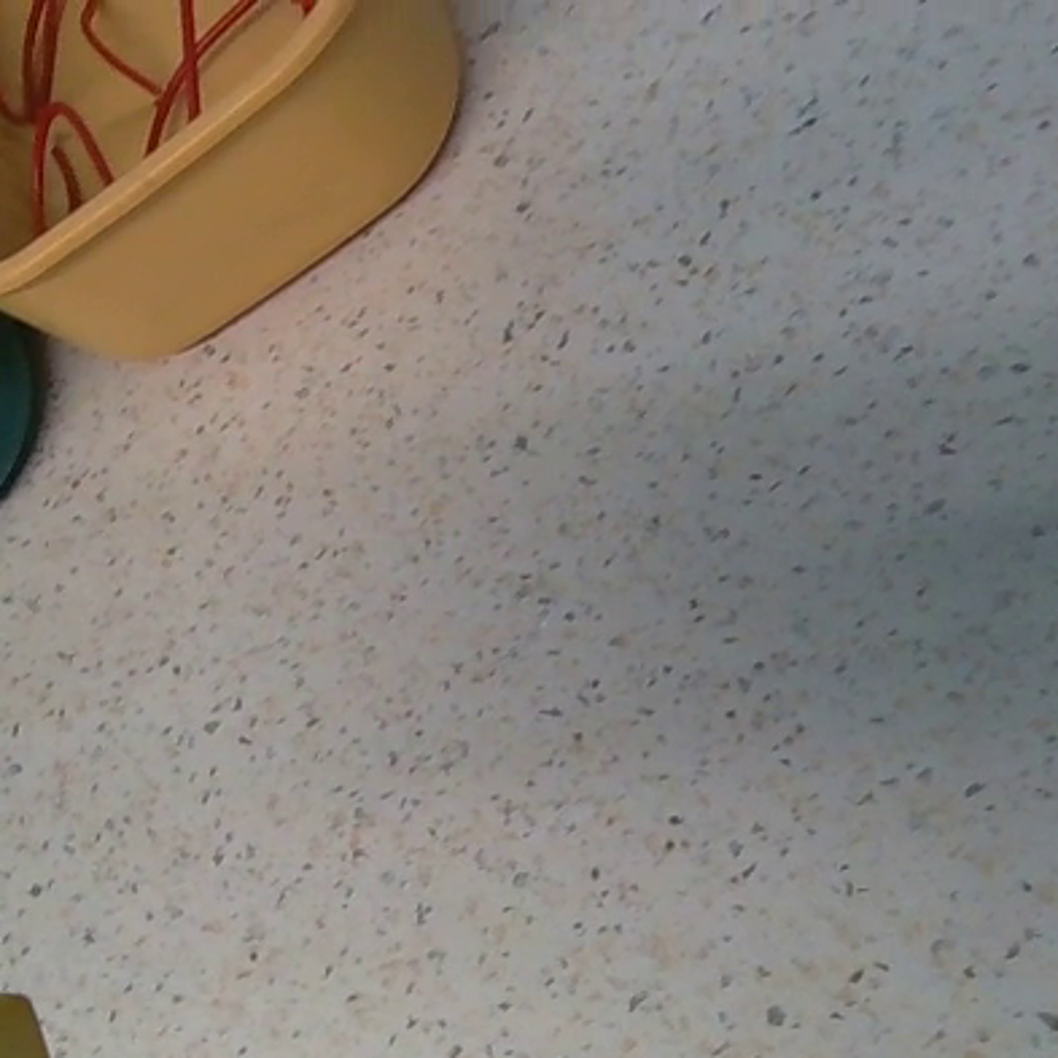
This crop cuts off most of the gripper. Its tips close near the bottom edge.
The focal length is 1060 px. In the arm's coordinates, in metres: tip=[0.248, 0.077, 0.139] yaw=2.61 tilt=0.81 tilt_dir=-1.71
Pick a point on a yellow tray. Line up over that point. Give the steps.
Yellow tray: at (329, 100)
Spot straight below the gripper: (811, 993)
Offset right in the image ≈ -0.087 m
Offset up in the image ≈ 0.199 m
Image right, in the arm's axes = (cos(yaw), sin(yaw)) = (cos(2.61), sin(2.61)) = (-0.862, 0.507)
Image up, in the arm's axes = (-sin(yaw), cos(yaw)) = (-0.507, -0.862)
Move = offset right × image right + offset up × image up = -0.087 × (-0.862, 0.507) + 0.199 × (-0.507, -0.862) = (-0.026, -0.216) m
Goal = tip + move = (0.248, 0.077) + (-0.026, -0.216) = (0.222, -0.139) m
Distance to move = √((-0.026)² + (-0.216)²) = 0.218 m
Already lined up (within 0.02 m)? 0.218 ≥ 0.02, so no
